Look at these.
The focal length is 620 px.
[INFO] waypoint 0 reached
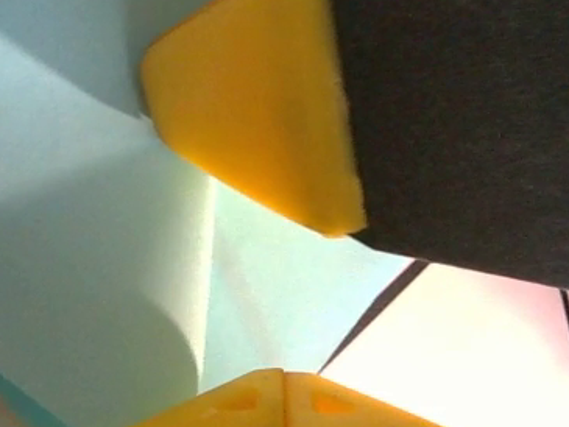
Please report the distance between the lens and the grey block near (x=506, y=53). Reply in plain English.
Roughly 0.062m from the viewpoint.
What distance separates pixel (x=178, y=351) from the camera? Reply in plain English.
I'd say 0.101m.
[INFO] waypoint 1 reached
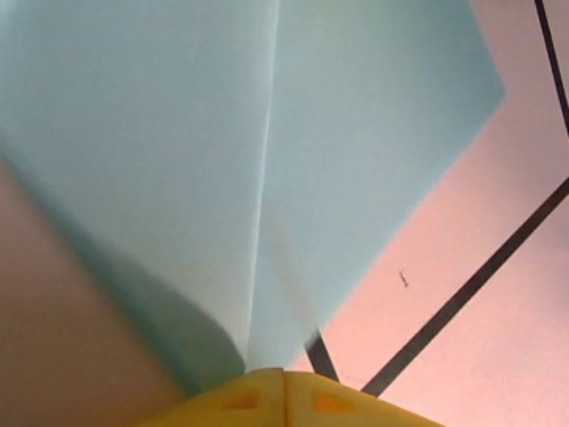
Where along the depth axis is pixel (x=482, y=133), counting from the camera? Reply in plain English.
Close to 0.136m.
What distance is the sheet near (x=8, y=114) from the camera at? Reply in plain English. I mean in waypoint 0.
Roughly 0.081m from the viewpoint.
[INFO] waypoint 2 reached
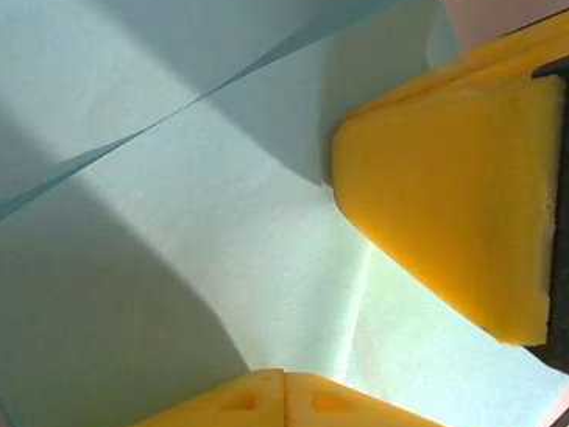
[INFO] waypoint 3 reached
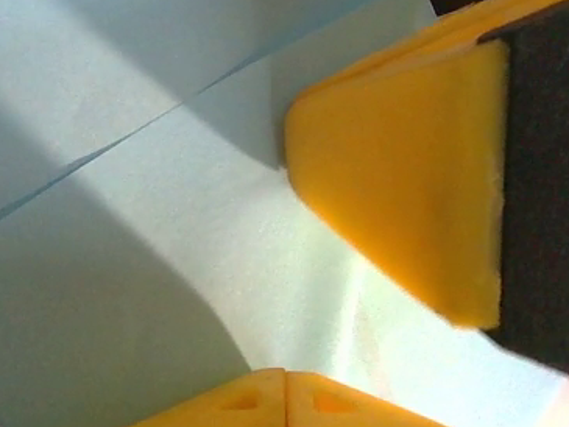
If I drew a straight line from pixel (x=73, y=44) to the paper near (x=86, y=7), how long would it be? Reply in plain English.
Approximately 0.005m.
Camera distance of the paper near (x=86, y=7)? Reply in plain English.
Looks like 0.080m.
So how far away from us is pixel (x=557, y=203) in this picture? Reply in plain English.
About 0.064m.
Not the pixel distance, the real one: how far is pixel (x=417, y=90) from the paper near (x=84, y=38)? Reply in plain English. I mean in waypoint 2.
About 0.048m, straight-line.
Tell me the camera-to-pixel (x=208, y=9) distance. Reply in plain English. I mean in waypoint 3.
Its depth is about 0.090m.
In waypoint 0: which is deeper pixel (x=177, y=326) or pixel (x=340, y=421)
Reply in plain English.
Pixel (x=177, y=326), it's more distant.
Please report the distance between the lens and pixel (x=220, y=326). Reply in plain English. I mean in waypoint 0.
0.106m, roughly.
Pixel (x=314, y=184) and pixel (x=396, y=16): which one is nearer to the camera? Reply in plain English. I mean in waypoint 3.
Pixel (x=314, y=184).
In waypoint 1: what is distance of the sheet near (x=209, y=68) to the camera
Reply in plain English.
Roughly 0.090m from the viewpoint.
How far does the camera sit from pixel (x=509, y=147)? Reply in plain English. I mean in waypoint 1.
Somewhere near 0.143m.
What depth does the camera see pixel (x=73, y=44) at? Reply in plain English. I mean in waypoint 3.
I'd estimate 0.079m.
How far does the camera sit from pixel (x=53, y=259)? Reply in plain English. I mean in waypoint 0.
That's 0.087m.
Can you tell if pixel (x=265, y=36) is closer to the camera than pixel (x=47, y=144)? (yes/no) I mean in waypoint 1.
no
